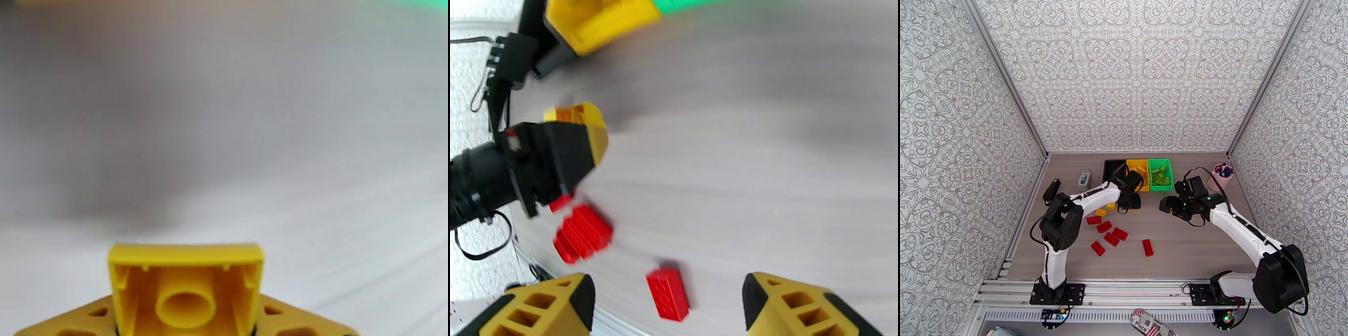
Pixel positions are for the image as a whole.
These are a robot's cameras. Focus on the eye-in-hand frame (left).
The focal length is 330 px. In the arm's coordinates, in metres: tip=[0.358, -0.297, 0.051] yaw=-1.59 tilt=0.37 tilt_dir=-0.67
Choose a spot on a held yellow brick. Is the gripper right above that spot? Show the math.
Held yellow brick: at (186, 291)
Going straight down, the gripper lands at: (182, 318)
Offset right in the picture ≈ -0.005 m
Offset up in the picture ≈ 0.025 m
Picture right, in the arm's axes = (cos(yaw), sin(yaw)) = (cos(-1.59), sin(-1.59)) = (-0.019, -1.000)
Picture up, in the arm's axes = (-sin(yaw), cos(yaw)) = (1.000, -0.019)
Move = offset right × picture right + offset up × picture up = -0.005 × (-0.019, -1.000) + 0.025 × (1.000, -0.019) = (0.025, 0.005) m
New position = tip + move = (0.358, -0.297) + (0.025, 0.005) = (0.383, -0.292) m
Length of the move = √(0.025² + 0.005²) = 0.025 m
Lined up (within 0.02 m)? 0.025 ≥ 0.02, so no
